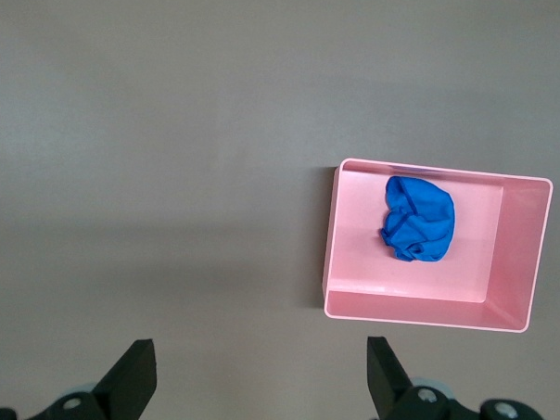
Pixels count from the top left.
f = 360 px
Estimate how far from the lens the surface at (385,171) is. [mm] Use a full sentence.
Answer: The surface at (385,171) appears at a camera distance of 613mm.
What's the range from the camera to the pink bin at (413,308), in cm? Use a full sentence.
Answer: The pink bin at (413,308) sits 60.5cm from the camera.
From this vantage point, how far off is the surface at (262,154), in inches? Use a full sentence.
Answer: The distance from the camera to the surface at (262,154) is 24.4in.
